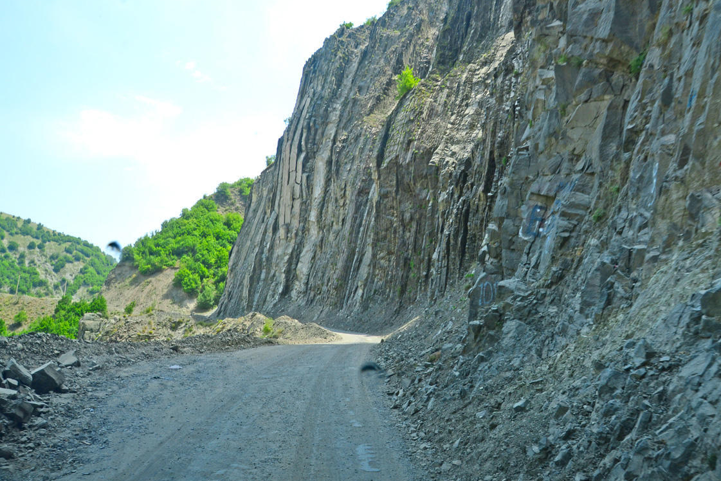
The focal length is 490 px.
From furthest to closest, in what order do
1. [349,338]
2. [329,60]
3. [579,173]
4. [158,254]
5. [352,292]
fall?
1. [158,254]
2. [329,60]
3. [352,292]
4. [349,338]
5. [579,173]

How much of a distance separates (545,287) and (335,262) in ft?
100

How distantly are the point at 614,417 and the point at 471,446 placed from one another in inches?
95.8

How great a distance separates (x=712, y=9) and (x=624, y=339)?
4.74m

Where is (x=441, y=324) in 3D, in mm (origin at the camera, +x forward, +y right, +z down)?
(16653, 2746, 2841)

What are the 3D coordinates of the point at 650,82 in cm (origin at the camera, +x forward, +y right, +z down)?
(841, 499, -272)

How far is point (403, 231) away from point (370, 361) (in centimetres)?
1676

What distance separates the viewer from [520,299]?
9.28 metres

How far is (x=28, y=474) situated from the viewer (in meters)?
5.55

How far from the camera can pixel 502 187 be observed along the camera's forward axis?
13.9 metres

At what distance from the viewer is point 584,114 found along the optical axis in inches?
424

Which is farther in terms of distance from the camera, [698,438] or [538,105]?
[538,105]

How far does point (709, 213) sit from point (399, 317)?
23.8m

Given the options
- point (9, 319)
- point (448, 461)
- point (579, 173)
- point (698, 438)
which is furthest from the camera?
point (9, 319)

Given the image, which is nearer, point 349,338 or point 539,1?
point 539,1

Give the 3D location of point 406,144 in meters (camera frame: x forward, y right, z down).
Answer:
(31.98, 2.97, -6.23)

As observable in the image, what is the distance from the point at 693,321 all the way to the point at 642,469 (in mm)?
1528

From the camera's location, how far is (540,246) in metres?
10.6

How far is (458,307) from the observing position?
655 inches

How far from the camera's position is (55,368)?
8.68 m

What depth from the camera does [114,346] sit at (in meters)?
12.9

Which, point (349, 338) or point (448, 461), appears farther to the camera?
point (349, 338)

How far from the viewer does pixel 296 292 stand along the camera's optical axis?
143 ft
